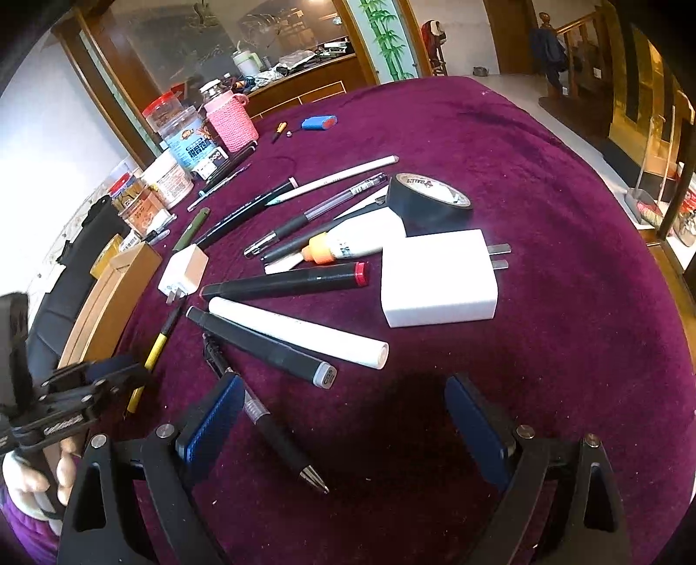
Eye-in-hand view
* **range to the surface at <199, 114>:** 42.7 cm
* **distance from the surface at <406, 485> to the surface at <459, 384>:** 5.3 cm
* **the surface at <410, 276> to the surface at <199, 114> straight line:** 61.8 cm
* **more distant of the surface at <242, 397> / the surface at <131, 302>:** The surface at <131, 302>
